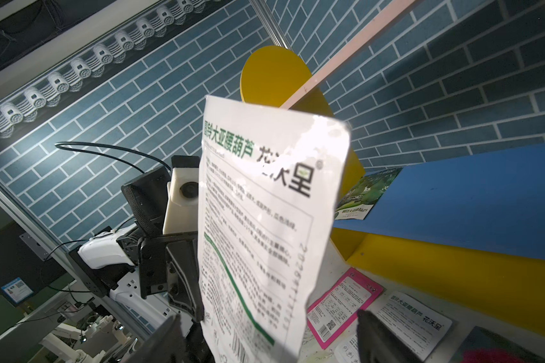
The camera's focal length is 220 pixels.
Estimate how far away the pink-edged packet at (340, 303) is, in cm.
49.1
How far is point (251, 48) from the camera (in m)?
0.799
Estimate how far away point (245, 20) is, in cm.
78.4
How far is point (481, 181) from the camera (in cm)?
32.9
